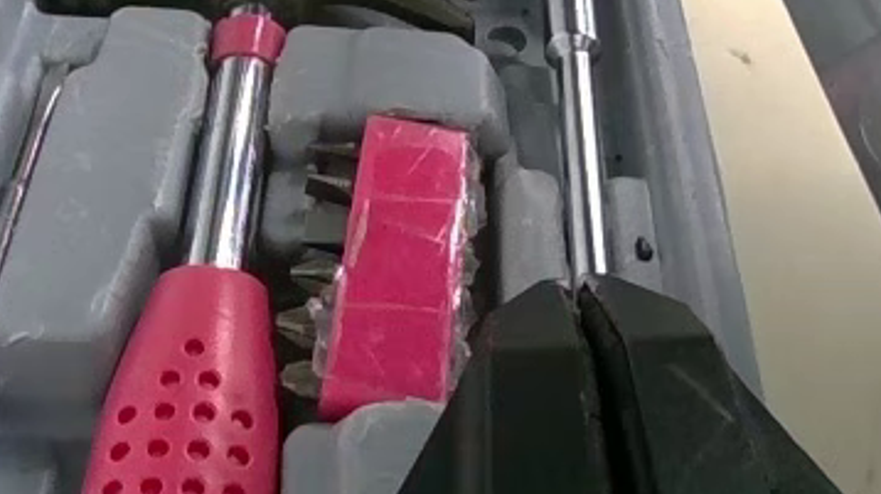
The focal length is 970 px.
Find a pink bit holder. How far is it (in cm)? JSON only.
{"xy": [399, 251], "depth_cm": 13.3}
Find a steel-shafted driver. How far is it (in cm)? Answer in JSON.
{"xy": [577, 116], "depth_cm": 15.3}
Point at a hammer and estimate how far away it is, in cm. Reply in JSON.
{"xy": [203, 364], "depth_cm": 11.8}
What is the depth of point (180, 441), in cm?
11.2
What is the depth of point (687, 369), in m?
0.074
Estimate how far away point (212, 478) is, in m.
0.111
